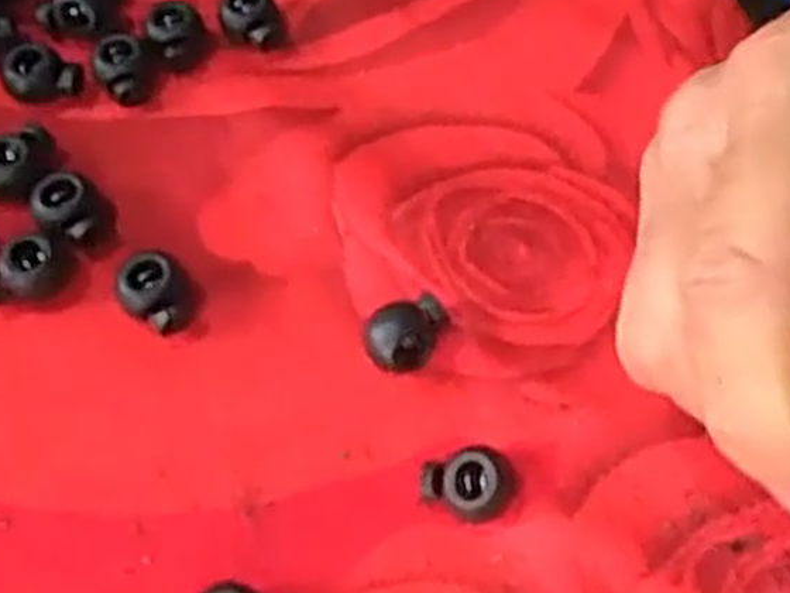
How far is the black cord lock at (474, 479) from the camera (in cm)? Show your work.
Edge pixels: (419, 486), (517, 486)
Real size ≈ 2.1 cm
Size in the image = 517 − 419 = 98 px
Focal length ≈ 1120 px
Depth = focal length × real size / size in the image = 1120 × 2.1 / 98 = 24.0 cm
